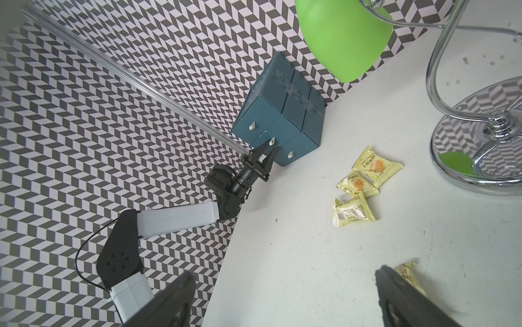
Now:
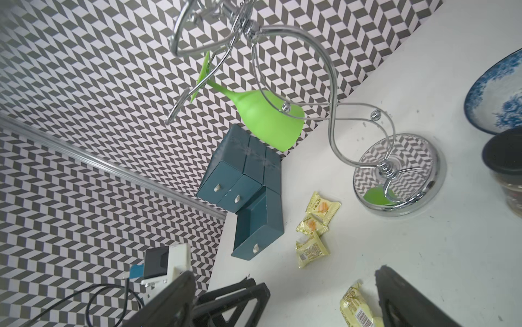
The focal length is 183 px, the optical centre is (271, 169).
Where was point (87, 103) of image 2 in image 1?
[125, 12]
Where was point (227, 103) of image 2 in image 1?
[273, 20]
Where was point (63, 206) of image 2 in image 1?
[113, 122]
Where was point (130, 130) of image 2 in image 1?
[167, 50]
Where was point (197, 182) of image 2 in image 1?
[232, 119]
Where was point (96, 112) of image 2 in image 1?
[134, 24]
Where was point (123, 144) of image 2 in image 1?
[162, 65]
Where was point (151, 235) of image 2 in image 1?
[187, 163]
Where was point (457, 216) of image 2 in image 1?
out of view
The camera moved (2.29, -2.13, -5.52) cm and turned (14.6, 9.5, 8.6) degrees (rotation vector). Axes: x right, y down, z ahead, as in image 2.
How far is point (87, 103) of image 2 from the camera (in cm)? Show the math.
Same point in image 1: (125, 12)
Lens distortion: small, but non-square pixels can throw off triangulation
Estimated depth: about 63.6 cm
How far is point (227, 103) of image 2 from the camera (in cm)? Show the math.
Same point in image 1: (273, 20)
Lens distortion: small, but non-square pixels can throw off triangulation
Estimated depth: about 63.0 cm
